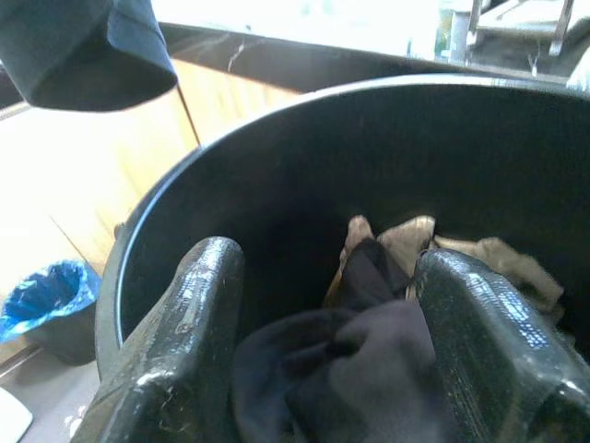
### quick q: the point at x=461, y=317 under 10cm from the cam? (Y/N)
Y

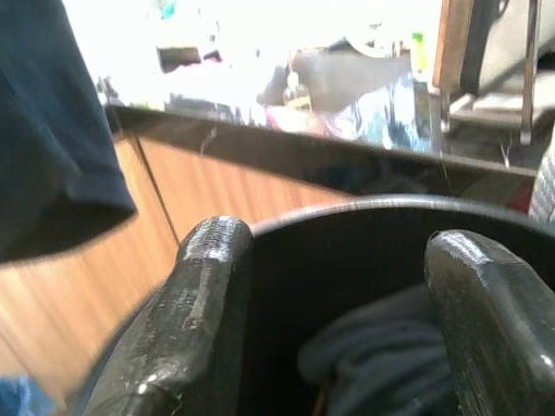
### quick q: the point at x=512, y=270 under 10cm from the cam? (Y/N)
Y

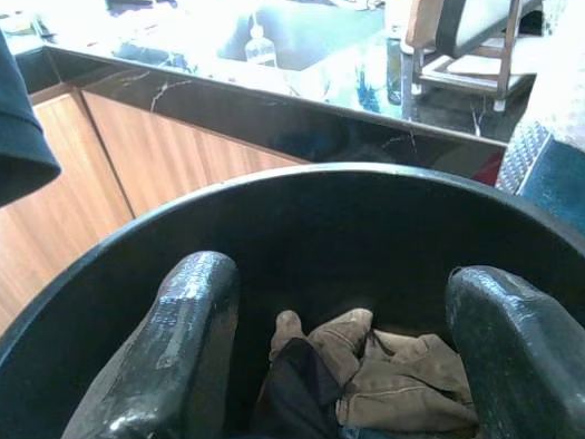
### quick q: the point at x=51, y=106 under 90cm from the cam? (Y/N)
N

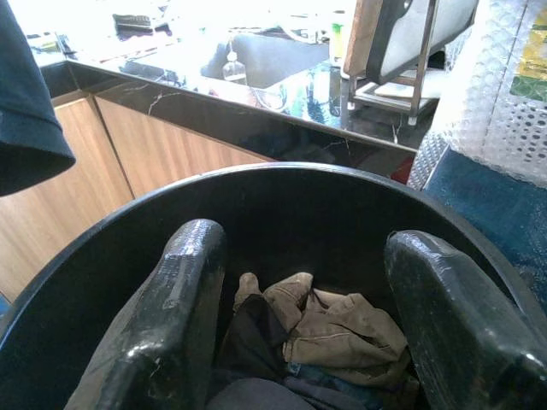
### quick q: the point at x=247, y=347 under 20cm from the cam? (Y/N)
N

